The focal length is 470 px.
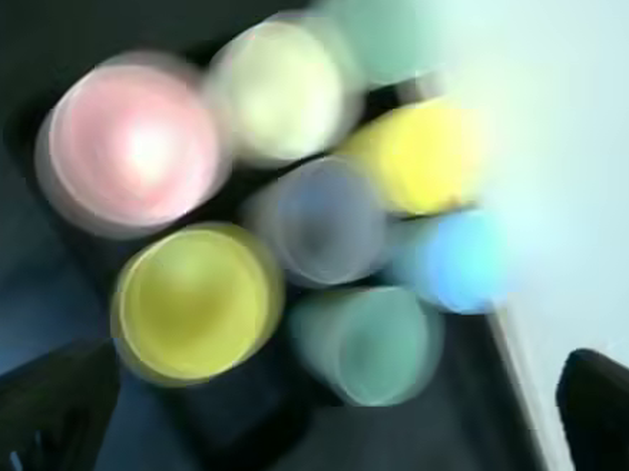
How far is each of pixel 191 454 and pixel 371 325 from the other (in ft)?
0.49

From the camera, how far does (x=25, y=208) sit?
0.26m

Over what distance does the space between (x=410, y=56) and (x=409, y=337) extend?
6.92 inches

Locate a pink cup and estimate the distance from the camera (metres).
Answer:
(133, 142), 0.210 metres

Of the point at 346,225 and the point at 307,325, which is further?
the point at 307,325

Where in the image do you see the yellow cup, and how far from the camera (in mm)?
[198, 301], 224 mm

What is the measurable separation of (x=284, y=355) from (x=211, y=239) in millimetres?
146

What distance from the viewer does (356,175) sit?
0.865 ft

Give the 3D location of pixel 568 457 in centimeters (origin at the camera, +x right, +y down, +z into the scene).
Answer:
(23.2, 20.3, 42.3)

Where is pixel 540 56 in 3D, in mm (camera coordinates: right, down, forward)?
(137, -109, 279)

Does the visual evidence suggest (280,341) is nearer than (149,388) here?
No

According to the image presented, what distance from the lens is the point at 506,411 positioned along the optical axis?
433 mm

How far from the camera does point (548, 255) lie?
0.34 meters

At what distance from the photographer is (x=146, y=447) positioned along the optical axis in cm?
29.4

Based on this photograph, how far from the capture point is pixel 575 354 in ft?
0.31

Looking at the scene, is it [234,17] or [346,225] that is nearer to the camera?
[346,225]

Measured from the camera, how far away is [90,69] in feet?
0.88

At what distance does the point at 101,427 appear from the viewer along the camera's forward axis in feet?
0.31

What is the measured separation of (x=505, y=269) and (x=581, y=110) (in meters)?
0.12
